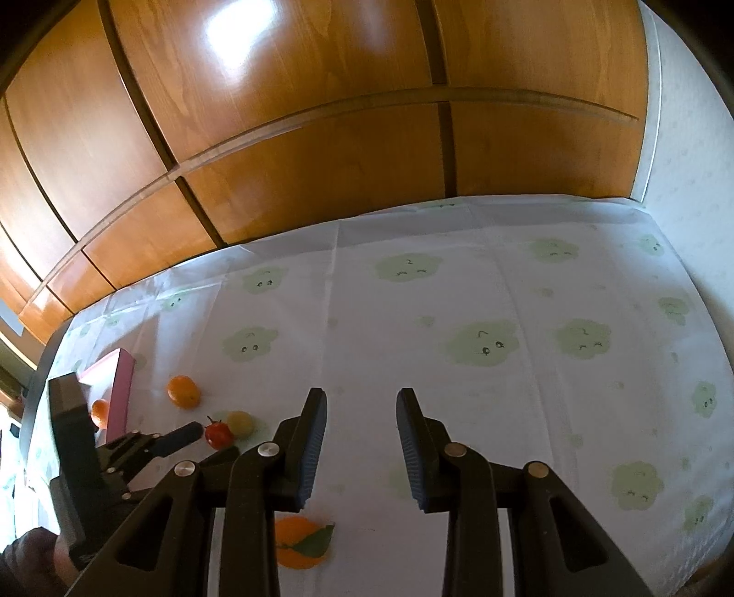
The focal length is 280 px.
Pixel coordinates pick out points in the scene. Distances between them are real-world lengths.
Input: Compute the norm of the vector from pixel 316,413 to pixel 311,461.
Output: 2.1 cm
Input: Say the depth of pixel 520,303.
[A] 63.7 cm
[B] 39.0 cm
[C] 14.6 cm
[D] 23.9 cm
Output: D
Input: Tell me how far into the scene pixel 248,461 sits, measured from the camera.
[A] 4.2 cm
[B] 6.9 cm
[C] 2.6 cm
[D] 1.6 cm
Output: B
